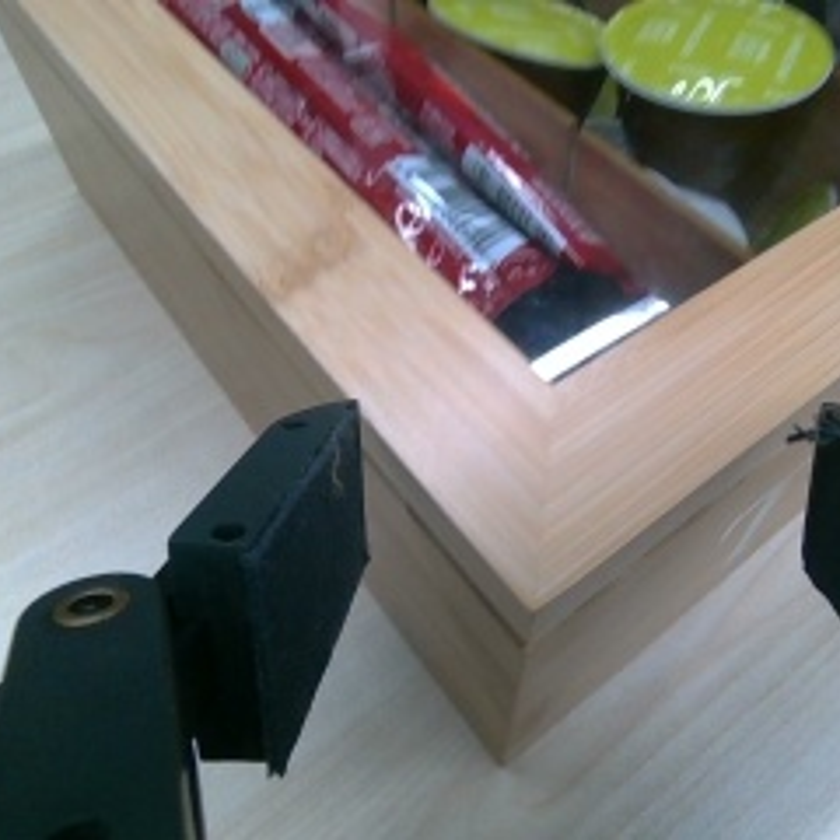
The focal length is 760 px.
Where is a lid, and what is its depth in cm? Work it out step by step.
Location: (712, 57)
Endpoints: (603, 57), (831, 57)
Size in pixels = 831 − 603 = 228 px
True size ≈ 5.2 cm
Depth = focal length × true size / size in pixels = 760 × 5.2 / 228 = 17.3 cm
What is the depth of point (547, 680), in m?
0.122
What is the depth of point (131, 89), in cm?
14.2
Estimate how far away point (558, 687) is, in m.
0.134
